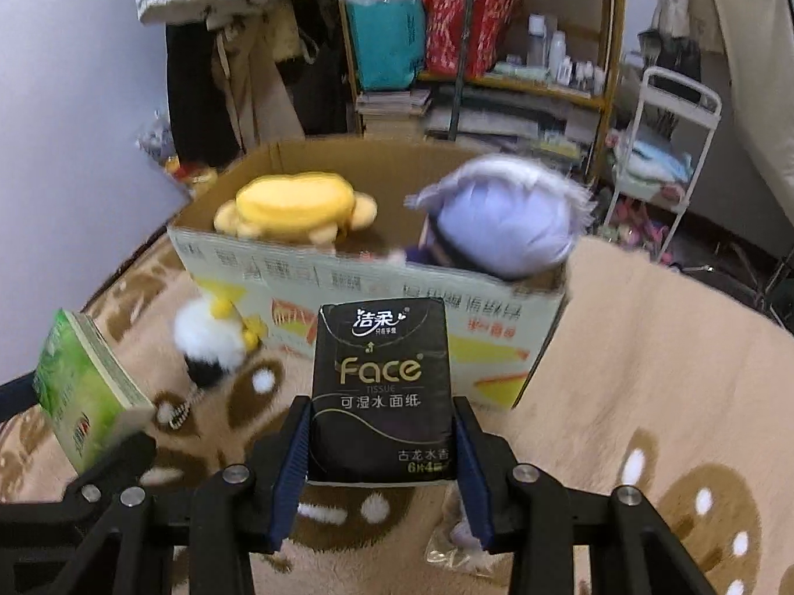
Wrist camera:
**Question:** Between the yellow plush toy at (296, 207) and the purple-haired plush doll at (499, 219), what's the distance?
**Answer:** About 149 millimetres, straight-line.

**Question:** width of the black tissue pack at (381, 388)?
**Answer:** Somewhere near 43 millimetres.

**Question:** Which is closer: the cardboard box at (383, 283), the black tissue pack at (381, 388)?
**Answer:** The black tissue pack is in front.

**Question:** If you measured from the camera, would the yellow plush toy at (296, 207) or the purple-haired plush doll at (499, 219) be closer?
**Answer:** I'd say the purple-haired plush doll.

